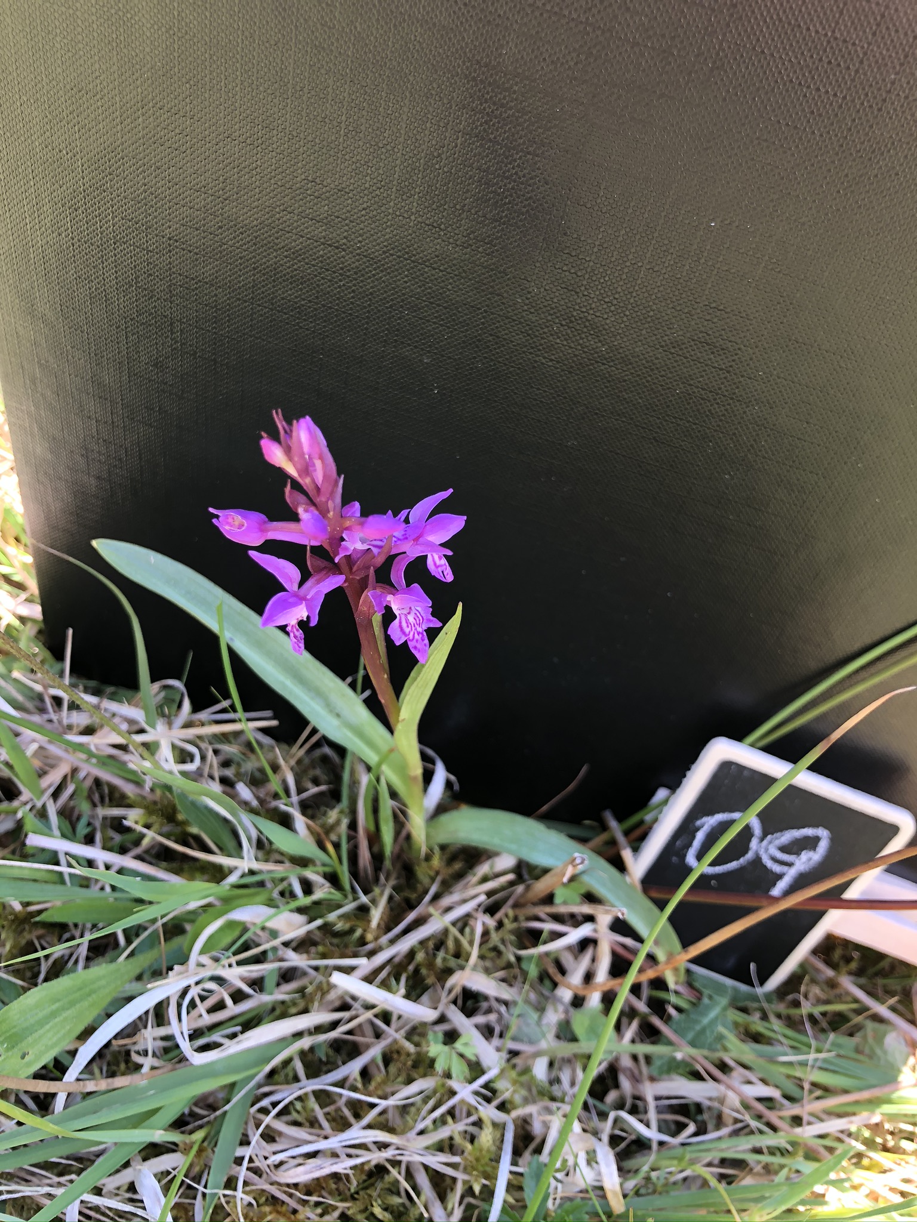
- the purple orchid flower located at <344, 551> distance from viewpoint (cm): 15.2
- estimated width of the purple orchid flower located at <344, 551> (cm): 4.2
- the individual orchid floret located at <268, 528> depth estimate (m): 0.152
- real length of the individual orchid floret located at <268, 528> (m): 0.017
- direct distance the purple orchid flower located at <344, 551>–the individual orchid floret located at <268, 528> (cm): 1.2
